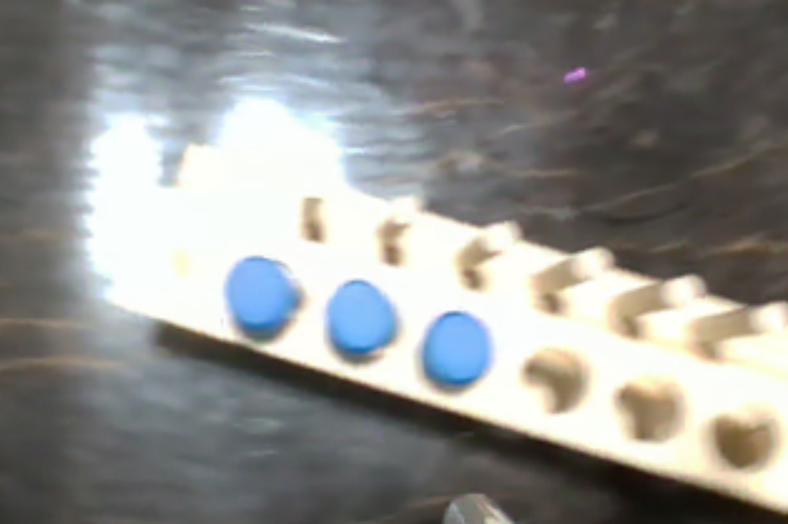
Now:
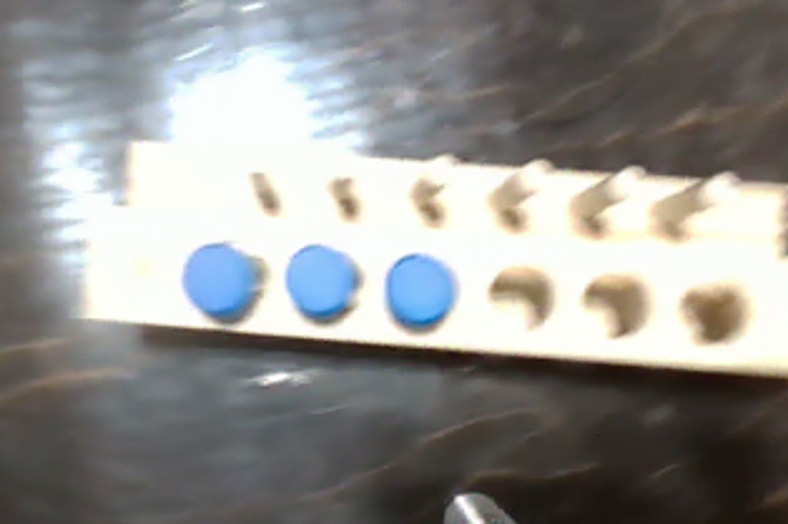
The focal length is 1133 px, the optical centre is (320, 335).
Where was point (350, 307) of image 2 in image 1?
[381, 352]
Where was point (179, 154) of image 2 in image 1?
[234, 164]
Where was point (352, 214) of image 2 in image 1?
[394, 262]
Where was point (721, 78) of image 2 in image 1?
[783, 212]
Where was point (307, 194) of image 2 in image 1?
[353, 233]
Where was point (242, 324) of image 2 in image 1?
[269, 345]
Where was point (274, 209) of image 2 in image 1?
[318, 239]
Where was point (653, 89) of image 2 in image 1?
[715, 207]
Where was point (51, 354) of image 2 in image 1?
[59, 335]
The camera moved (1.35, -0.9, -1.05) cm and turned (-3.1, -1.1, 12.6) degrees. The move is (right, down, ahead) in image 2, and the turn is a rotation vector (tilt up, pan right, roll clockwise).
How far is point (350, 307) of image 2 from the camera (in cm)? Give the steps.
In image 1: (381, 352)
Lens distortion: small
With the camera's turn undone = (381, 352) rotated by (3.1, 1.1, -12.6) degrees = (398, 275)
Parallax in x = 398 - 350 = 48 px
Pixels from centre = 398 - 320 = 78 px
Depth = (focal length · move right - pixels from centre · move ahead) / parallax = (1133 · 1.35 - 78 · (-1.05)) / 48 = (1529.55 - (-81.9)) / 48 = 1611.45 / 48 = 33.6 cm
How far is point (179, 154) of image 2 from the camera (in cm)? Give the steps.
In image 1: (234, 164)
Lens distortion: small
With the camera's turn undone = (234, 164) rotated by (3.1, 1.1, -12.6) degrees = (213, 122)
Parallax in x = 213 - 179 = 34 px
Pixels from centre = 213 - 320 = -107 px
Depth = (focal length · move right - pixels from centre · move ahead) / parallax = (1133 · 1.35 - (-107) · (-1.05)) / 34 = (1529.55 - 112.35) / 34 = 1417.2 / 34 = 41.7 cm
